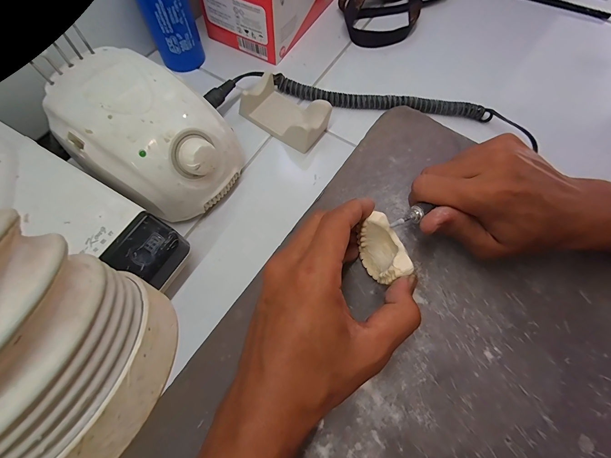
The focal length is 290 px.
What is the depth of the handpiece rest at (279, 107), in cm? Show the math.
Edges: (243, 91), (324, 132)
Physical span: about 9.5 cm
Apparent span = sqrt((324 - 243)^2 + (132 - 91)^2) = 91 px
Distance = focal length * physical span / apparent span = 290 * 9.5 / 91 = 30.3 cm
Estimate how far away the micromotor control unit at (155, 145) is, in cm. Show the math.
Edges: (60, 67), (223, 198)
Physical span: about 18.3 cm
Apparent span = sqrt((223 - 60)^2 + (198 - 67)^2) = 209 px
Distance = focal length * physical span / apparent span = 290 * 18.3 / 209 = 25.4 cm
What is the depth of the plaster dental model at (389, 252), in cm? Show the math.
Edges: (372, 211), (410, 274)
Physical span: about 5.9 cm
Apparent span = sqrt((410 - 372)^2 + (274 - 211)^2) = 74 px
Distance = focal length * physical span / apparent span = 290 * 5.9 / 74 = 23.1 cm
